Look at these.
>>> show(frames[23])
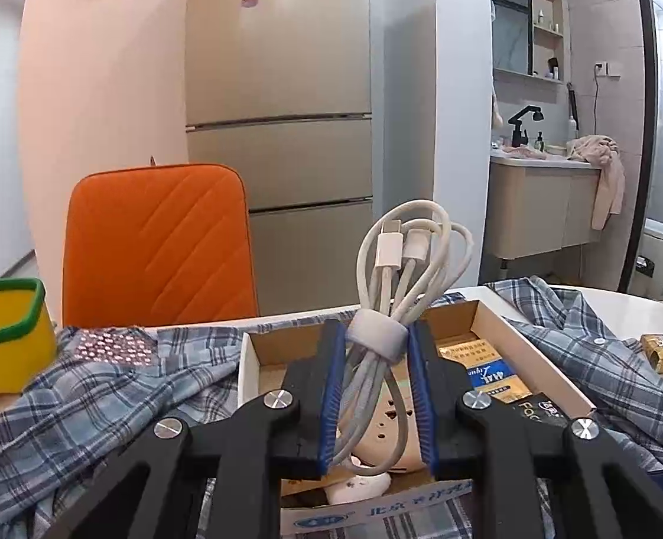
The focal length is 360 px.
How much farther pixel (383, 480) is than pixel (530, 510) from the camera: 6 in.
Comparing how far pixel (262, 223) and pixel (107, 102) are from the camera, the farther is pixel (107, 102).
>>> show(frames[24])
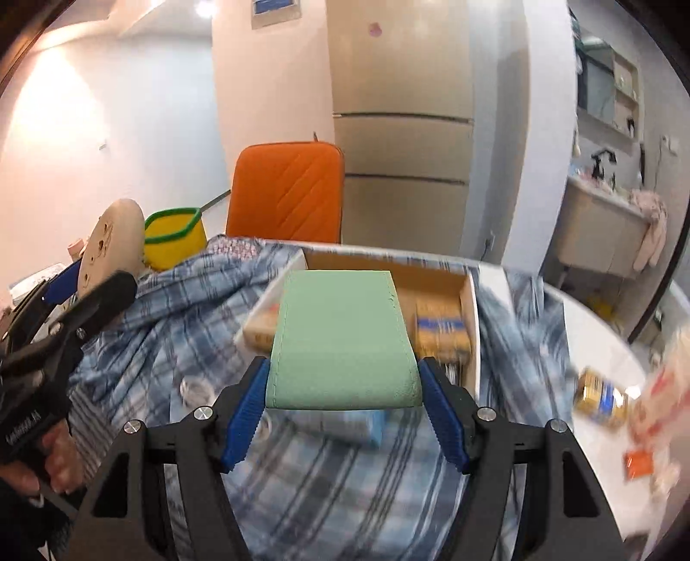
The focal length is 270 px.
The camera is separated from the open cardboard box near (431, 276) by 13 in.
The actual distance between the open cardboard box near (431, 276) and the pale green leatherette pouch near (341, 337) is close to 10 in.
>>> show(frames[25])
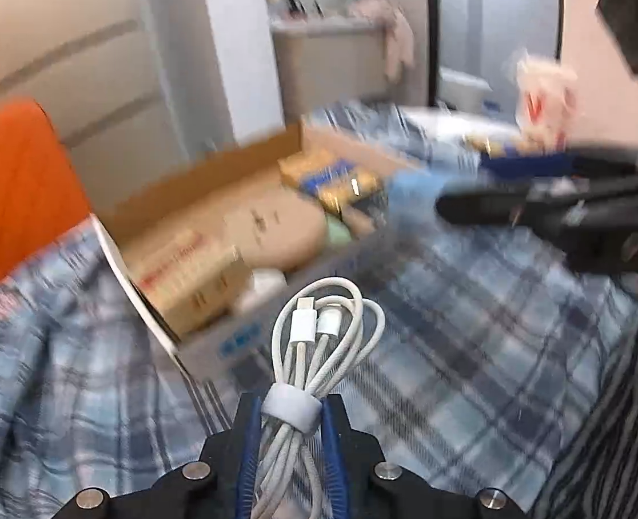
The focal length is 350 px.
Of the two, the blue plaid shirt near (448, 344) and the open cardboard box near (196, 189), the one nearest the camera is the blue plaid shirt.
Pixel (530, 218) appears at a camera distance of 4 in.
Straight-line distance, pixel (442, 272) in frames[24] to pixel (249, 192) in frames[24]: 20 in.
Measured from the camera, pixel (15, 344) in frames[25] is 8 in away.
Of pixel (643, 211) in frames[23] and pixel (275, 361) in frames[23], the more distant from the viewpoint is pixel (643, 211) in frames[23].
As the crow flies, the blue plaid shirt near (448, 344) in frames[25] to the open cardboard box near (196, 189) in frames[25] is 10 in.
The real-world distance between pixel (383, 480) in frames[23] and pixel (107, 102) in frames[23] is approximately 62 in.
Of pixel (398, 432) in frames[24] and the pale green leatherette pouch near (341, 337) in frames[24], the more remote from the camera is pixel (398, 432) in frames[24].
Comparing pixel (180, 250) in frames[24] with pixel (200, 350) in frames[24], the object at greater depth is pixel (180, 250) in frames[24].
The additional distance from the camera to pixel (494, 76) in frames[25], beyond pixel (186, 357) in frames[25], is 103 in.
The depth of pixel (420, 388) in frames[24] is 4 in.
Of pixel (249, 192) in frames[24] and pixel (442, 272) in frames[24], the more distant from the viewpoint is pixel (249, 192) in frames[24].
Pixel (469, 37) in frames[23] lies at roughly 39 in from the camera.
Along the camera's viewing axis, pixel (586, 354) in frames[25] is 7 in out.
